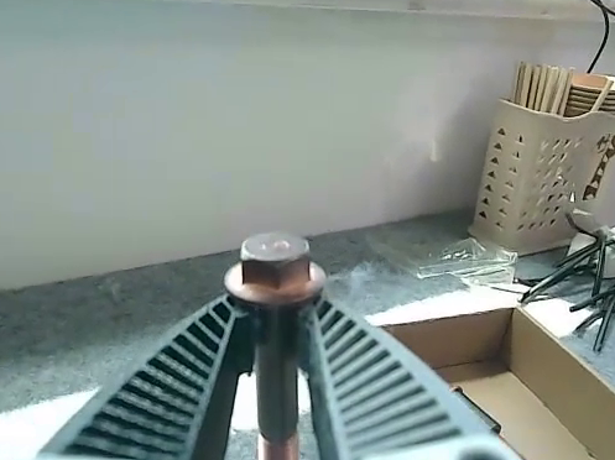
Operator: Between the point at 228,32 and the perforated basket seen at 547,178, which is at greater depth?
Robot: My answer is the perforated basket seen at 547,178.
